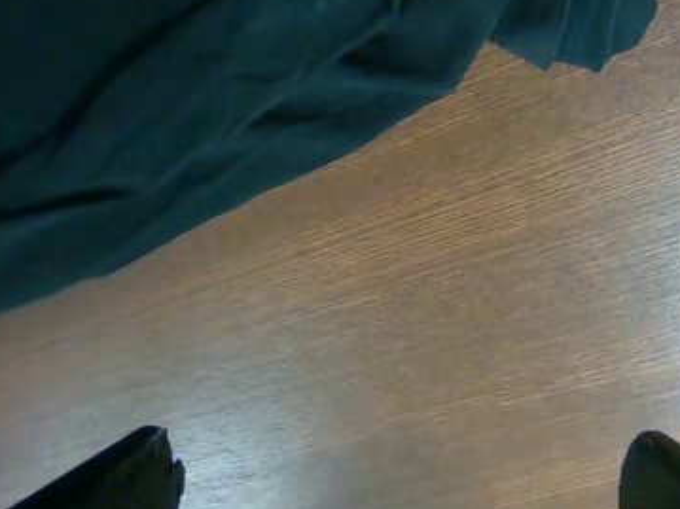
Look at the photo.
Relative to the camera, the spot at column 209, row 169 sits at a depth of 283 millimeters.
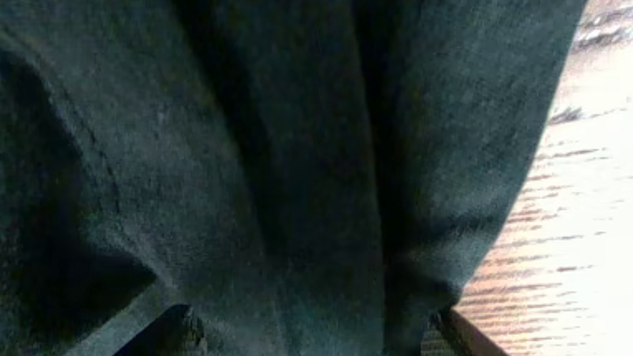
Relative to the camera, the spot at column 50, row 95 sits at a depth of 68 millimeters.
